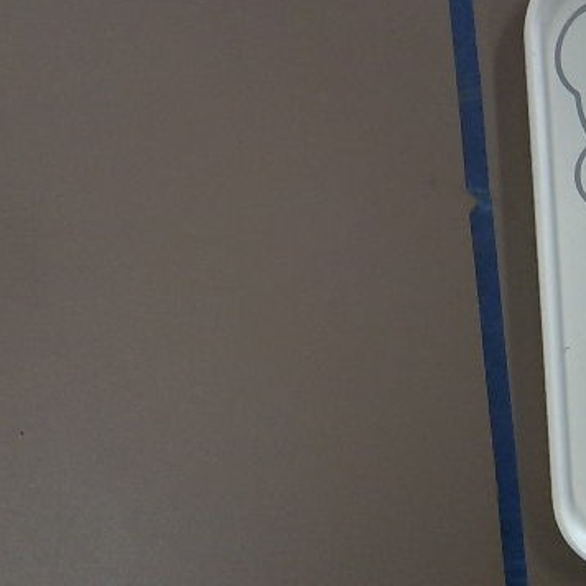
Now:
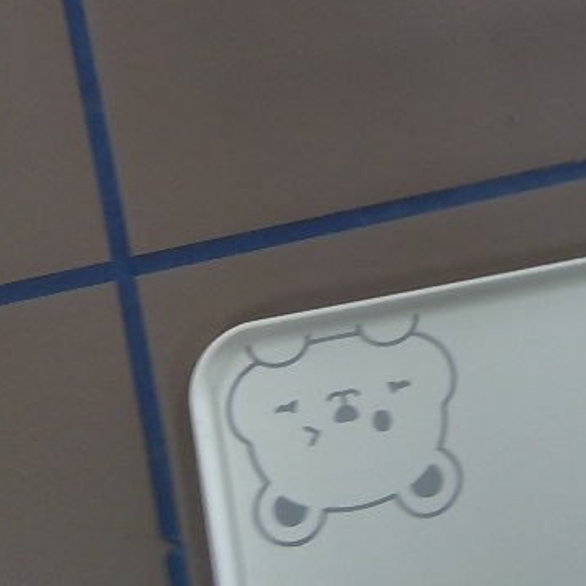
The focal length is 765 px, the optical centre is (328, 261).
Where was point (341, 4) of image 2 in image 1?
out of view
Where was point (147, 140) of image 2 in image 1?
out of view
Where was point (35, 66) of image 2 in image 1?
out of view
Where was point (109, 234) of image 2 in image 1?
out of view
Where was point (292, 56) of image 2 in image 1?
out of view
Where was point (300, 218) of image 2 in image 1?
out of view
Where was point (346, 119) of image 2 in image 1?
out of view
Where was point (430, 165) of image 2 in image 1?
out of view
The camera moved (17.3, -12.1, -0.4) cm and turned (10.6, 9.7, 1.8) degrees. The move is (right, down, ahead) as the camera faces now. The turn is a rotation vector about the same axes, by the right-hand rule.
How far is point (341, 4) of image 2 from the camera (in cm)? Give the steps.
Same point in image 1: out of view, so can't triangulate
Estimated depth ~ 39.4 cm
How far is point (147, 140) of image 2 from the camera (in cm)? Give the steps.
Same point in image 1: out of view, so can't triangulate
Estimated depth ~ 37.4 cm
